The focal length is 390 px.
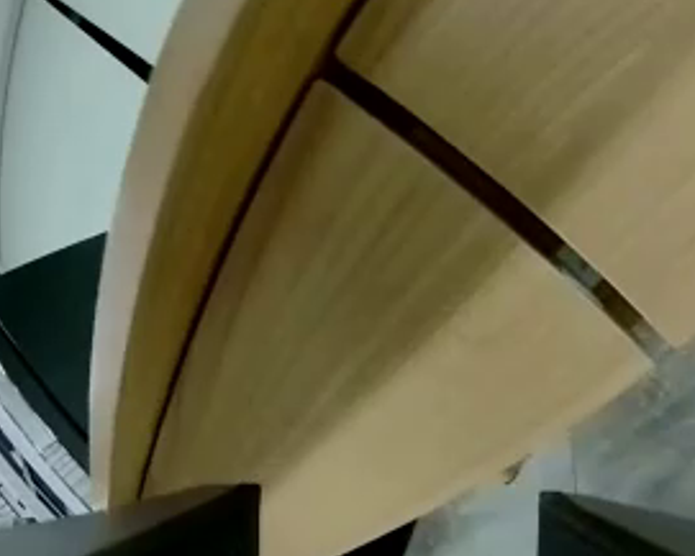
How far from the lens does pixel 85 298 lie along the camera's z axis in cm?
76.8

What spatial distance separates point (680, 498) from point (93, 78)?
1825mm

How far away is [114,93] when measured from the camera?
1190 mm

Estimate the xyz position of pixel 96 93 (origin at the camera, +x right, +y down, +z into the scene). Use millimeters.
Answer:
(-910, -656, 1217)

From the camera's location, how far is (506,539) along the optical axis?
485 mm

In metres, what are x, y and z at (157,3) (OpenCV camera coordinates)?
(-0.615, -0.854, 1.031)

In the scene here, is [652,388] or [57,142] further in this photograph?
[57,142]

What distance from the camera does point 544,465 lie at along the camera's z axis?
0.527 m

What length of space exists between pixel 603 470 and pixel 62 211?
2.000 m

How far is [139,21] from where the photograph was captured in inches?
42.42

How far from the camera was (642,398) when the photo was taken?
42.8 cm

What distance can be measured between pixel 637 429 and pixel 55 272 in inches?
43.77

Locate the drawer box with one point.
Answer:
[416,344]

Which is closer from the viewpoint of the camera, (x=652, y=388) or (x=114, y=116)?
(x=652, y=388)

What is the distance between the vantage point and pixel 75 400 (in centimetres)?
62.1

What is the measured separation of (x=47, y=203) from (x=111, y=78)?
729mm

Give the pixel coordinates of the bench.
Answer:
(598, 39)

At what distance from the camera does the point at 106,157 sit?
1.303 meters
